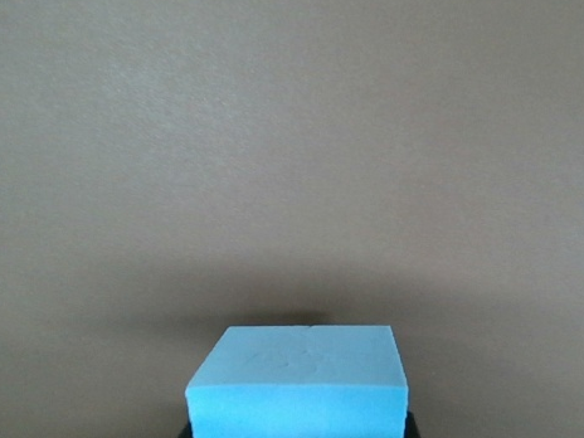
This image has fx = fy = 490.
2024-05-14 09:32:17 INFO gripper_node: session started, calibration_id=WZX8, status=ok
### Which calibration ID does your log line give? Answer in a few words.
WZX8

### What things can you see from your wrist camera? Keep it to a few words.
A light blue block, a plain greyish-brown surface

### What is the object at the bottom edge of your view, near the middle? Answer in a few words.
A light blue block

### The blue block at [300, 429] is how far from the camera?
~128 mm

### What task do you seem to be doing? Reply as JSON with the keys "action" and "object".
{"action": "grasping or holding", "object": "light blue block"}

